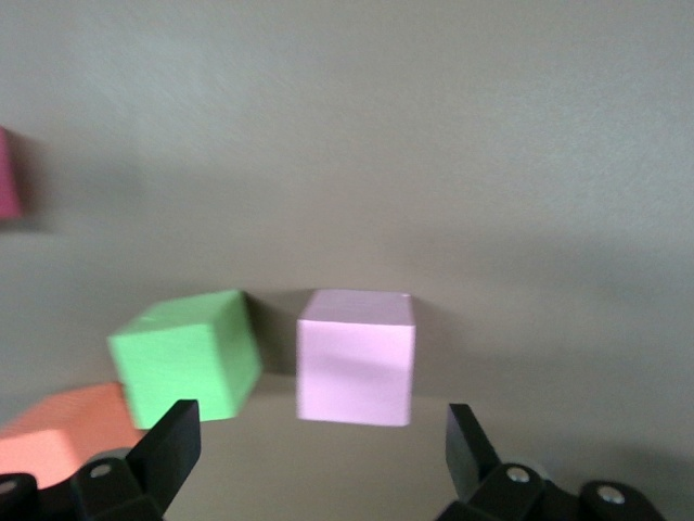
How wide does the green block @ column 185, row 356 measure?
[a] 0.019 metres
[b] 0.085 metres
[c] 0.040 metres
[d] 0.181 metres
[b]
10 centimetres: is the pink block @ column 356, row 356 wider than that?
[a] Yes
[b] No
[b]
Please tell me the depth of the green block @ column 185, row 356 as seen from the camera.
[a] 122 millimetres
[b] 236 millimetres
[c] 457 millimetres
[b]
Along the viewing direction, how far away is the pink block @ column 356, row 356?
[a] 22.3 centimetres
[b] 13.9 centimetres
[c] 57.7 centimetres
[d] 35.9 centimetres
[a]
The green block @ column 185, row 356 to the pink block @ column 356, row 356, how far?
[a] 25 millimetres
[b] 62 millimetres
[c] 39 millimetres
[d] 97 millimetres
[d]
